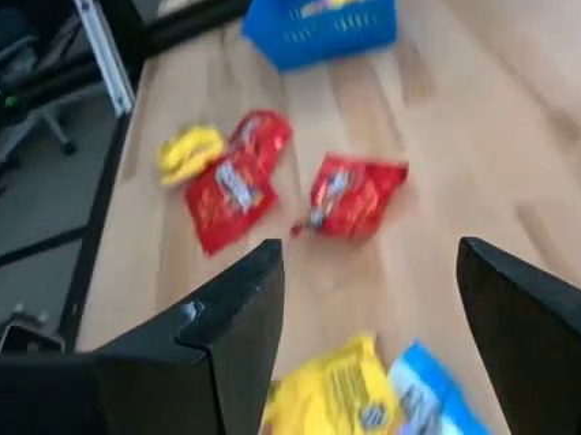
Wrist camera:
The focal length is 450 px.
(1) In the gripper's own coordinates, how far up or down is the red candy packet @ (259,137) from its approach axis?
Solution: You'd move 3.7 centimetres down.
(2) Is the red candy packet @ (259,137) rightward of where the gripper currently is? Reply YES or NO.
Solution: NO.
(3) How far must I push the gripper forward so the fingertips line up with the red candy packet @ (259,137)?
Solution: 27.4 centimetres along the approach axis.
